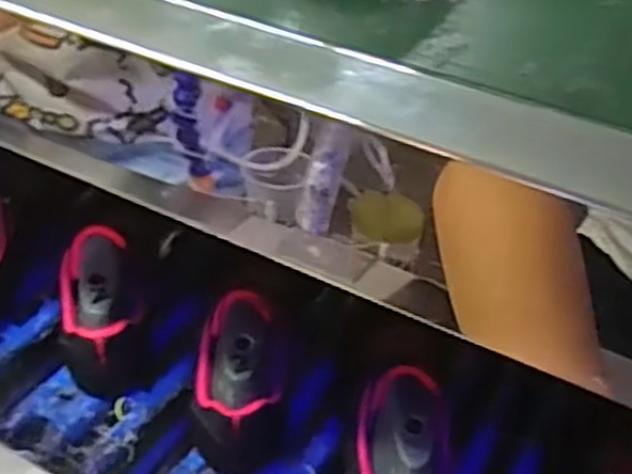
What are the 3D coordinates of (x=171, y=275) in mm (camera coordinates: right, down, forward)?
(-124, 33, 724)

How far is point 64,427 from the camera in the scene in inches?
25.90

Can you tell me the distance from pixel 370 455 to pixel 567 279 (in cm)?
19.6

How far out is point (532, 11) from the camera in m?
0.369

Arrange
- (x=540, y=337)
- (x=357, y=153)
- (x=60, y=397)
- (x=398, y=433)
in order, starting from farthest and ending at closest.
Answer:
(x=357, y=153), (x=60, y=397), (x=398, y=433), (x=540, y=337)

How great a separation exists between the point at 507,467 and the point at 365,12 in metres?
0.379

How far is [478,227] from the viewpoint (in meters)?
0.463

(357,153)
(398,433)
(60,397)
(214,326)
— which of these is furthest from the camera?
(357,153)

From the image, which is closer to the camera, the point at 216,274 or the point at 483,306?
the point at 483,306

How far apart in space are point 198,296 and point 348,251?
0.145 metres

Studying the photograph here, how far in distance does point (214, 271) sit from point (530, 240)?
35.9 centimetres

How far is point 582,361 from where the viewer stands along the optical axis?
17.03 inches

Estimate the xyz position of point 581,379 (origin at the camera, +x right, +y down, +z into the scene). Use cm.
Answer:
(14.3, 7.7, 43.0)

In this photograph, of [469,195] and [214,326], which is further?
[214,326]

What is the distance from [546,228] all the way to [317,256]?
357 mm

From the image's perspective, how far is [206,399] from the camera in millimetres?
592

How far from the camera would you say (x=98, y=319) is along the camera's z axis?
634 millimetres

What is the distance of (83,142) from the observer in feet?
3.639

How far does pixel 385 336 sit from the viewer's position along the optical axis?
0.628 metres

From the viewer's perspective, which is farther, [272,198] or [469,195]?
[272,198]

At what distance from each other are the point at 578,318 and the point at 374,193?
1.499 ft

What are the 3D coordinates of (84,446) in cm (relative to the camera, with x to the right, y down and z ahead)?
(-17.8, 16.2, 65.8)

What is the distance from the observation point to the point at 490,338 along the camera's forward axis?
44.8 centimetres
